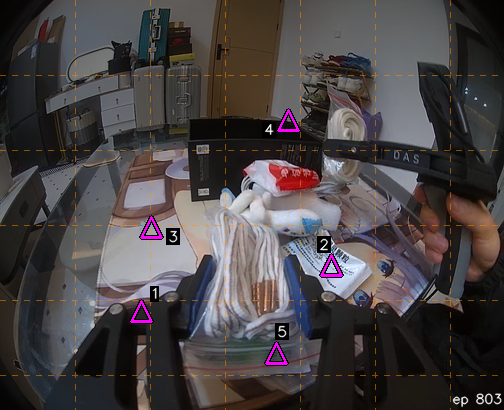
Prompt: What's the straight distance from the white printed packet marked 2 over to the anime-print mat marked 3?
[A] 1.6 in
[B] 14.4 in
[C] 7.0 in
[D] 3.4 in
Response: C

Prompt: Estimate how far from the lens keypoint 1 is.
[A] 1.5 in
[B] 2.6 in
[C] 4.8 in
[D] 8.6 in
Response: B

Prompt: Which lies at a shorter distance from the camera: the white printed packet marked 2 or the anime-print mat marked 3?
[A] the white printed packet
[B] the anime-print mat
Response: A

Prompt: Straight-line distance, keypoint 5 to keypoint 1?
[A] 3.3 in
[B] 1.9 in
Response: A

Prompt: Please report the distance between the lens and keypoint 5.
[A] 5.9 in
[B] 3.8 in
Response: B

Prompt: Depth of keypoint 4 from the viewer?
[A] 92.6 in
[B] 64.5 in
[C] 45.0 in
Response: A

